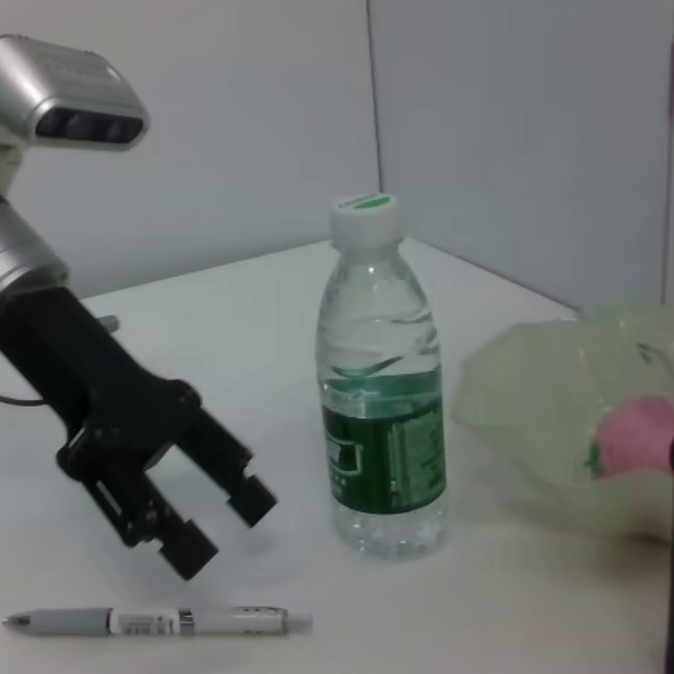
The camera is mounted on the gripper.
The true width of the bottle seen at 380,393 is 57 mm.
The real-world length of the bottle seen at 380,393 comes to approximately 179 mm.
In this image, the depth of the pen seen at 159,620 is roughly 436 mm.
